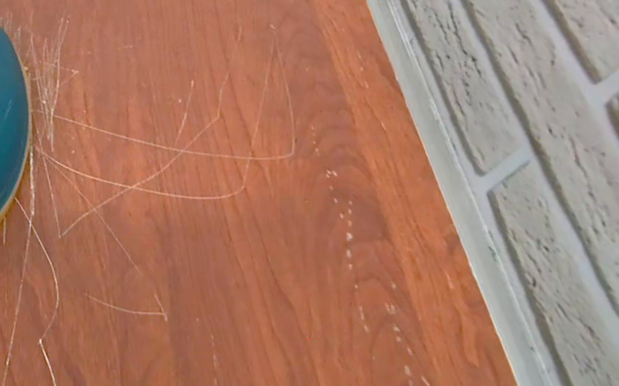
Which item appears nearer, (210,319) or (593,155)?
(210,319)

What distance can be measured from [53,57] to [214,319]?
0.181 meters

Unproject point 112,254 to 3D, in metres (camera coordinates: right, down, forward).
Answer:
(-0.101, 0.029, 0.269)

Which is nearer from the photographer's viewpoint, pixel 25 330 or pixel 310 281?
pixel 25 330

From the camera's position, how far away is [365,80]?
424mm

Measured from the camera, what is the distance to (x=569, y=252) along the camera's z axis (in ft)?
1.168

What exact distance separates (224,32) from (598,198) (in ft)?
0.744

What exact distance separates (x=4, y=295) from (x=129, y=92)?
0.147 metres

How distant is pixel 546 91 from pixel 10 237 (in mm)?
301

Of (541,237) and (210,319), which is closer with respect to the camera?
(210,319)

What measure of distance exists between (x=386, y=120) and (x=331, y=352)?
0.168 m

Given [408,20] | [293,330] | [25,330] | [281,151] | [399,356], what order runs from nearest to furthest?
[25,330]
[293,330]
[399,356]
[281,151]
[408,20]

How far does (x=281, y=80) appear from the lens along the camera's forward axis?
38.8 cm

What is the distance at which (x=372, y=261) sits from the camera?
0.351 meters

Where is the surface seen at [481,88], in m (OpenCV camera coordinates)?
(0.094, -0.057, 0.396)

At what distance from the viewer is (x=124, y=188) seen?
291mm

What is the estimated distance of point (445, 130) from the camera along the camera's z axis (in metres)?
0.410

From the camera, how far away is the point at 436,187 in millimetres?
406

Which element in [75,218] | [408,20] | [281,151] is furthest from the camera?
[408,20]

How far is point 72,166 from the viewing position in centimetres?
28.3

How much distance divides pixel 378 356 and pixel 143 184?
156 millimetres

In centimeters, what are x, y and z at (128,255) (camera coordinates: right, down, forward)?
(-9.3, 3.0, 27.3)

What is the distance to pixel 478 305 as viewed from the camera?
0.374 m
